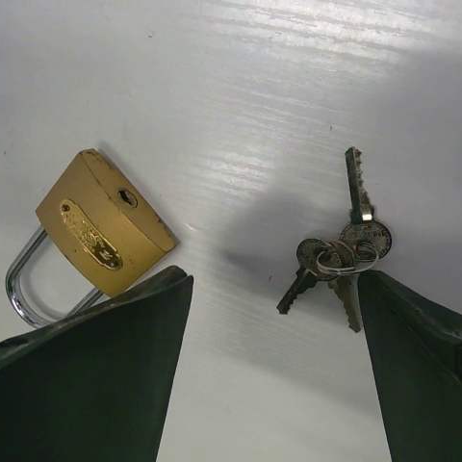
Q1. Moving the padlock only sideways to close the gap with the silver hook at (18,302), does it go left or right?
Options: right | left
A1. left

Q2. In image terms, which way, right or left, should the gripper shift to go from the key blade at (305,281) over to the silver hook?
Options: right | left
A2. left

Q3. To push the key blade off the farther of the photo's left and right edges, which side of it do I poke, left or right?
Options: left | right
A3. right

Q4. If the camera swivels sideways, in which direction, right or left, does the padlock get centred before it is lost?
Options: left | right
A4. left

